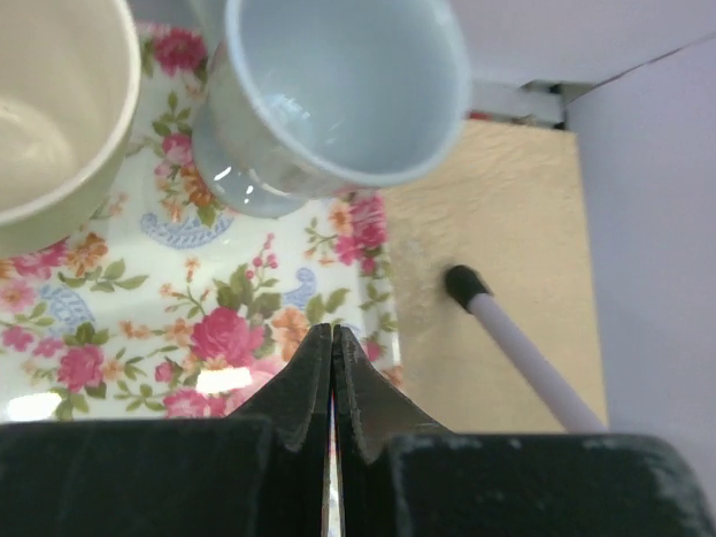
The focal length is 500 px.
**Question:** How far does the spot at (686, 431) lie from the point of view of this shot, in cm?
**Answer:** 33.5 cm

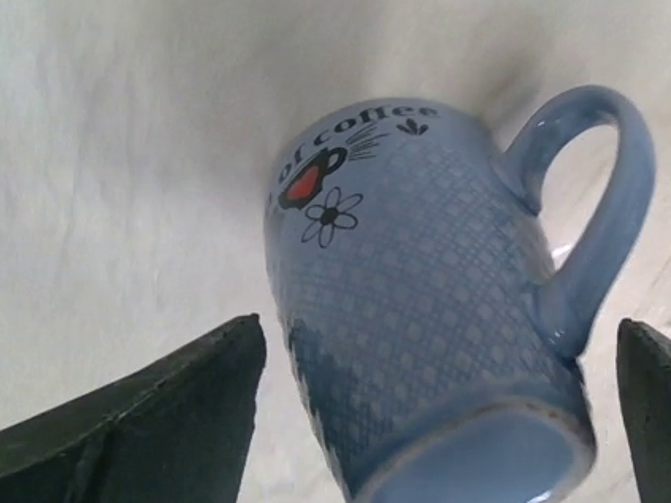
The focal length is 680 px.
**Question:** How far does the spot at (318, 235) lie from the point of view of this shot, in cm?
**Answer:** 13.4 cm

